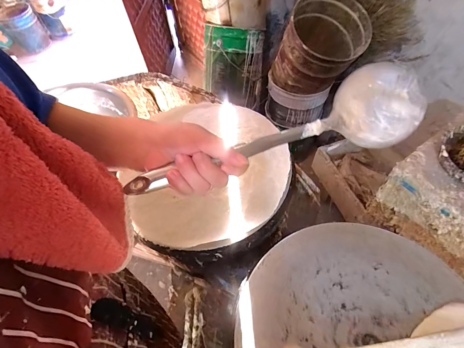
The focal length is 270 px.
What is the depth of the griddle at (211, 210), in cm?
60.4
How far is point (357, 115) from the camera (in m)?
0.27
